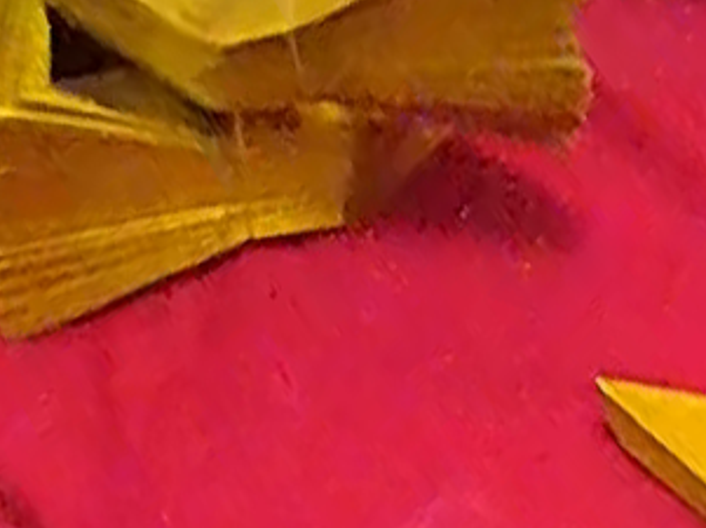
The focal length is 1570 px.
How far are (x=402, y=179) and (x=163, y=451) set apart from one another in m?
0.083

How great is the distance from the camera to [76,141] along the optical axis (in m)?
0.339

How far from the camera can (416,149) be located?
355 mm

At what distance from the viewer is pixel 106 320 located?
0.360 m

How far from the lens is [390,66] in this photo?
1.131 feet

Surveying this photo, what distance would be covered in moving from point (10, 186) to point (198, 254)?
0.045 metres

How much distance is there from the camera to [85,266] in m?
0.354

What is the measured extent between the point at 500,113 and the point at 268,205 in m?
0.056

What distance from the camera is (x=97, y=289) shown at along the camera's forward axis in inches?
14.10

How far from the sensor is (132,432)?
0.361 meters

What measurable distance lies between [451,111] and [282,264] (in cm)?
5.2

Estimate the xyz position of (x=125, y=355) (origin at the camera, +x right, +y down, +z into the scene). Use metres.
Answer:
(-0.052, 0.021, 0.360)

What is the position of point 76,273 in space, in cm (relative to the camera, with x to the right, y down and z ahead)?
(-6.3, 0.2, 35.4)

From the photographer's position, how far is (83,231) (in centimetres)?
35.0

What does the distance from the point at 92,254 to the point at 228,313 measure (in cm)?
3.4

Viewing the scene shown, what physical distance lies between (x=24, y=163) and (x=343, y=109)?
0.072m

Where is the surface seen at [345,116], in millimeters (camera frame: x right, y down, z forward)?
(-2, -33, 351)

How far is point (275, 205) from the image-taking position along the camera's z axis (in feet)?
1.170
